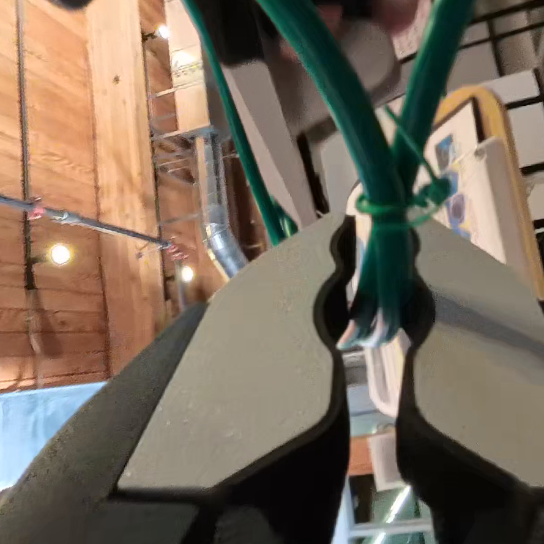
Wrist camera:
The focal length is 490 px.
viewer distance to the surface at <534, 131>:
422 centimeters.
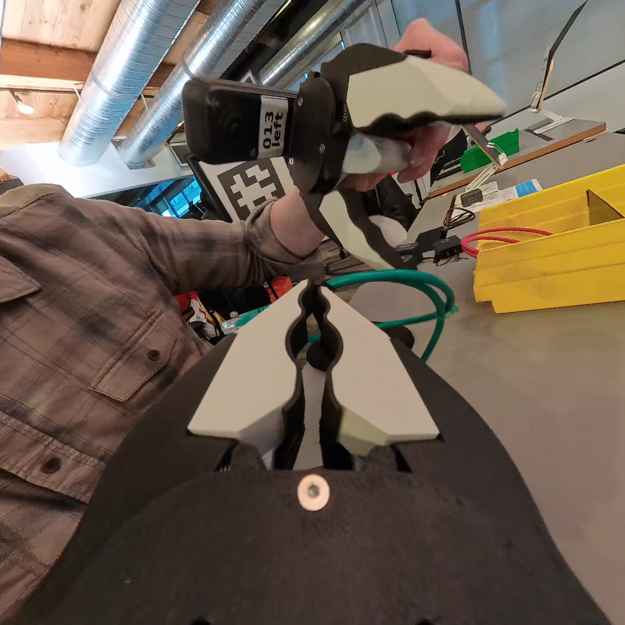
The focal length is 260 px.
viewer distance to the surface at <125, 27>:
234 centimeters.
